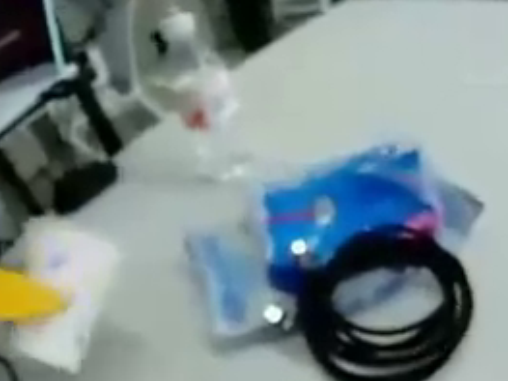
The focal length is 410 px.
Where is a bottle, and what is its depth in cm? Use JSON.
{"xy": [196, 76], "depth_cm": 35.3}
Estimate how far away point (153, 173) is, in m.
0.499
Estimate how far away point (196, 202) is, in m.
0.417
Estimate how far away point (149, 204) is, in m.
0.446
